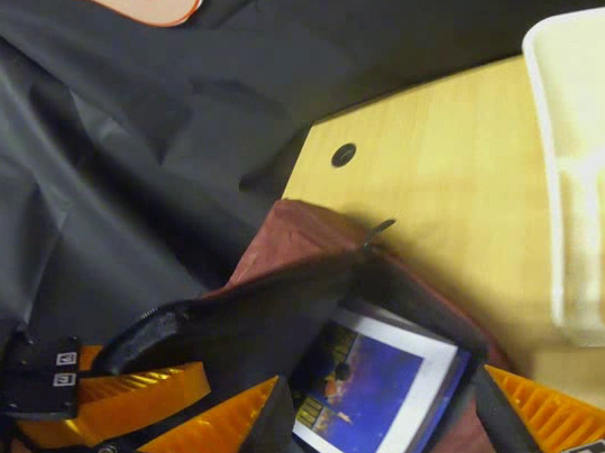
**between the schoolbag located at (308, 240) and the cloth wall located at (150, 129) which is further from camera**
cloth wall

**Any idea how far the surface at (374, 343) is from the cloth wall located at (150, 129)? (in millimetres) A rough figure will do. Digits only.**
634

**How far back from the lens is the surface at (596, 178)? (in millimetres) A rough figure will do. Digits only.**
256

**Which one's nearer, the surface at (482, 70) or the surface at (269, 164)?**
surface at (482, 70)

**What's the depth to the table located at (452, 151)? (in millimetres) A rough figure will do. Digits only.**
418

